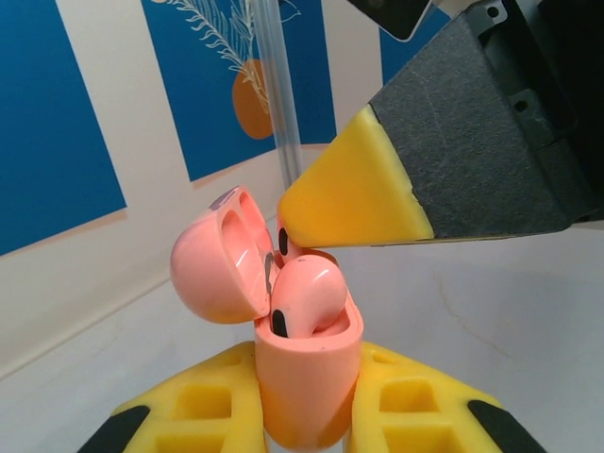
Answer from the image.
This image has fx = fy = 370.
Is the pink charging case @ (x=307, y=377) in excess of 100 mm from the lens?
Nope
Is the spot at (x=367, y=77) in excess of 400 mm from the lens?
Yep
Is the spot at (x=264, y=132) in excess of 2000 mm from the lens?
Nope
